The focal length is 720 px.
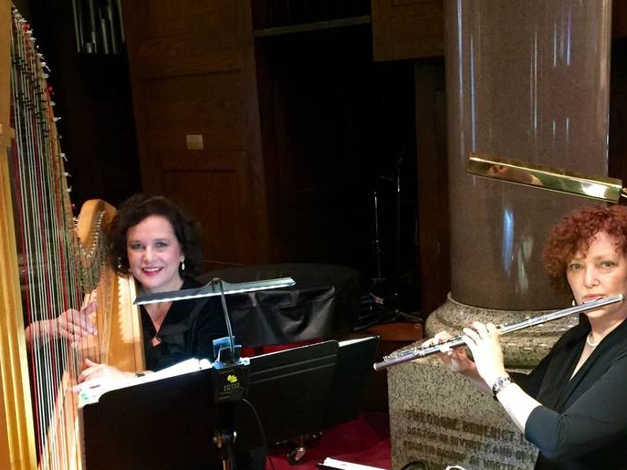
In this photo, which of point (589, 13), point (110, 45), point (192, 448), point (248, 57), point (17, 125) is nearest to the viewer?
point (17, 125)

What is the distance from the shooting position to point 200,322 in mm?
2365

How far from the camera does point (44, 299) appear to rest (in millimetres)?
1559

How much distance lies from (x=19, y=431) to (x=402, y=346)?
327 centimetres

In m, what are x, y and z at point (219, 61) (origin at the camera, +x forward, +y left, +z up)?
(5.19, 0.67, 1.24)

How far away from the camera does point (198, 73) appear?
5330 millimetres

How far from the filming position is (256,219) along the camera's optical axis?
526 cm

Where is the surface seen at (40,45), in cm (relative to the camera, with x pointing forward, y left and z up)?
(611, 228, 159)

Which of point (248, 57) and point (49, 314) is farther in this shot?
point (248, 57)

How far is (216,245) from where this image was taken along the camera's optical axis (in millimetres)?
5483

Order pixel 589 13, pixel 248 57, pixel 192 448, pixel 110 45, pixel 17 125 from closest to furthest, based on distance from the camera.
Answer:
pixel 17 125
pixel 192 448
pixel 589 13
pixel 248 57
pixel 110 45

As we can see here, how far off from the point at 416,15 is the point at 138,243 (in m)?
1.98

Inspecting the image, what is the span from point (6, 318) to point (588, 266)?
4.83 ft

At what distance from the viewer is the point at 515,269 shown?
2.59 m

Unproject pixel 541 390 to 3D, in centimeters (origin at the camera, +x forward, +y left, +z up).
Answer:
(208, -67, -45)

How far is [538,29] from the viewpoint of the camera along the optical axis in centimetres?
239

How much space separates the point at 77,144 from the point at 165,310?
3999 millimetres

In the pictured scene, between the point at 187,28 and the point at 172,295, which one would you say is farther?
the point at 187,28

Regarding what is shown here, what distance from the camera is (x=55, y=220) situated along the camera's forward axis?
173 cm

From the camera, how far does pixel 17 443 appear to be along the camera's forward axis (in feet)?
3.44

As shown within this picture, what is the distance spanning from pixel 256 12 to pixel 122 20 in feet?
4.29

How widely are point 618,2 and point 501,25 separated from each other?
1.15 metres

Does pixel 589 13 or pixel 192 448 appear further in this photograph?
pixel 589 13
